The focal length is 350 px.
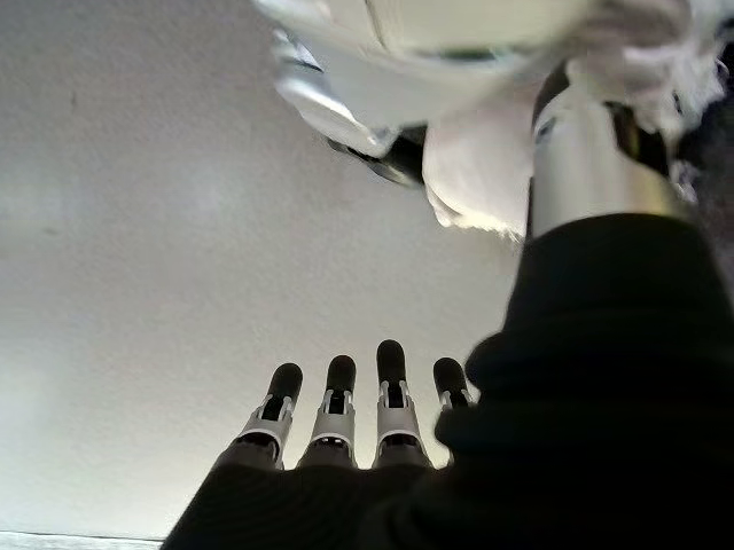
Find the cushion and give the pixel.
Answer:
(477,173)

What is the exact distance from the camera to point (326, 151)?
53.6 centimetres

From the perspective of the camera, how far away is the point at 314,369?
646mm

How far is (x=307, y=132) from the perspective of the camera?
1.731ft
